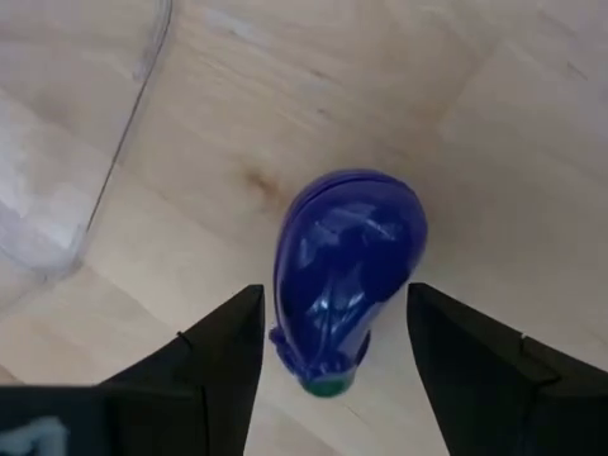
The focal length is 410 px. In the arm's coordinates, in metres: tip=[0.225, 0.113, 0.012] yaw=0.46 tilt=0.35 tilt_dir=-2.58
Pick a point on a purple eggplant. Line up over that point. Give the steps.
Purple eggplant: pixel (347, 259)
Where the gripper would land: (335, 300)
Gap right in the image ~ 0.004 m
Gap up in the image ~ 0.016 m
Image right, in the arm's axes = (cos(yaw), sin(yaw)) = (cos(0.46), sin(0.46)) = (0.896, 0.444)
Image up, in the arm's axes = (-sin(yaw), cos(yaw)) = (-0.444, 0.896)
Move = gap right * image right + gap up * image up = 0.004 * (0.896, 0.444) + 0.016 * (-0.444, 0.896) = (-0.004, 0.016) m
Goal = tip + move = (0.225, 0.113) + (-0.004, 0.016) = (0.221, 0.129) m
Length of the move = sqrt((-0.004)**2 + 0.016**2) = 0.016 m
Lined up to begin with (within 0.02 m)? 0.016 < 0.02, so yes
